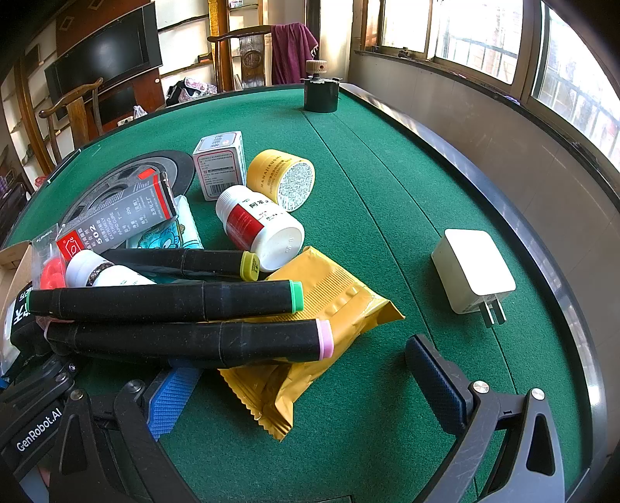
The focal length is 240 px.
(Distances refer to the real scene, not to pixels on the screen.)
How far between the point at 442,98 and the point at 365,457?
132.8 cm

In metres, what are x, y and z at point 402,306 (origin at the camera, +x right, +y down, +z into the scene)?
(0.062, 0.025, 0.144)

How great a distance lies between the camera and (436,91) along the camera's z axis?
32.00 inches

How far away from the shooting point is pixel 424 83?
0.857 metres

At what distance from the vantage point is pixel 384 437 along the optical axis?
98mm

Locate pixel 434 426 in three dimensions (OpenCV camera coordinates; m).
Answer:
(0.072, 0.090, 0.098)

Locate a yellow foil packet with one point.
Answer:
[354,305]

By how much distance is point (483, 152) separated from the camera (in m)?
0.717

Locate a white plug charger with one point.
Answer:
[473, 271]

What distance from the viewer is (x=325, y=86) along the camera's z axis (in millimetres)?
301

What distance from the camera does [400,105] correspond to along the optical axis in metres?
1.125

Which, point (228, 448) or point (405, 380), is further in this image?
point (405, 380)

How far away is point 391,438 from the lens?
0.097 metres

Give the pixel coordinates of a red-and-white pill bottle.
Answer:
(259, 228)

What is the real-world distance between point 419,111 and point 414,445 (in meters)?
1.431

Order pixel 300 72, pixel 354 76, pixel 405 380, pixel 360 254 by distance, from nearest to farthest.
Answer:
pixel 405 380 < pixel 360 254 < pixel 300 72 < pixel 354 76

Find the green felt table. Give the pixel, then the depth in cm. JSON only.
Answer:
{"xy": [387, 193], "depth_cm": 21.2}

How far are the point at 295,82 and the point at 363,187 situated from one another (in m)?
1.032

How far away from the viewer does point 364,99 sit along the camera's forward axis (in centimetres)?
38.9

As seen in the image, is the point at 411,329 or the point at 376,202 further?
the point at 376,202

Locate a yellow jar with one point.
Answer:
[282,180]

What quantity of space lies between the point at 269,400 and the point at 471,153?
116.8cm

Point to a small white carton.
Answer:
[221,164]
